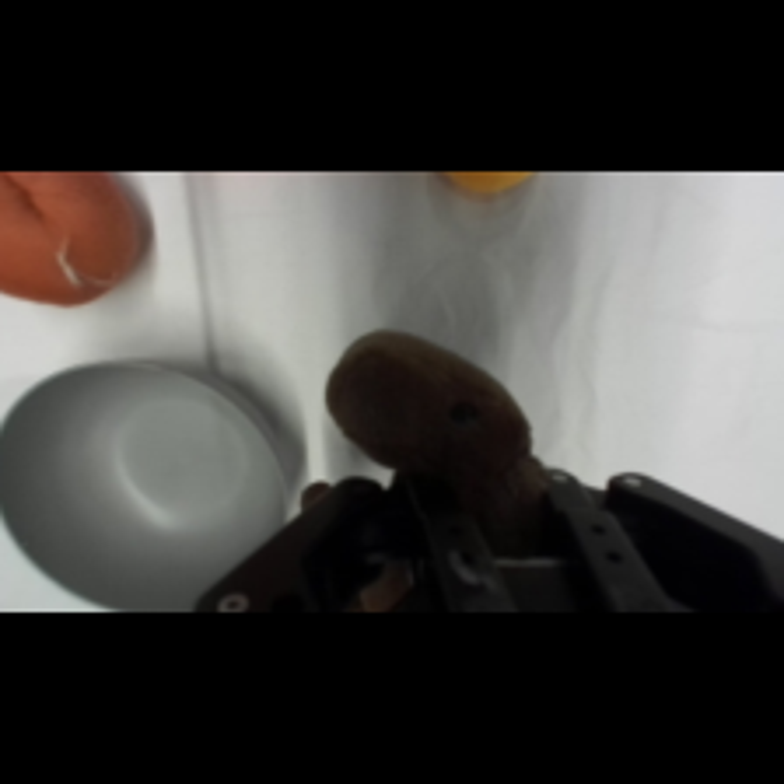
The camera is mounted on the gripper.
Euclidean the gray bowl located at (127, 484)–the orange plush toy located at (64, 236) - 17.9 cm
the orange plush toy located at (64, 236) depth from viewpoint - 20.8 cm
